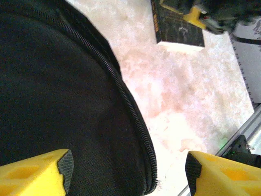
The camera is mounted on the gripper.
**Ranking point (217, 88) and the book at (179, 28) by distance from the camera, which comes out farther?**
Point (217, 88).

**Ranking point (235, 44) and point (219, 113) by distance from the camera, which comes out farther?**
Point (235, 44).

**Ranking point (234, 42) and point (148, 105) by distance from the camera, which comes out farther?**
Point (234, 42).

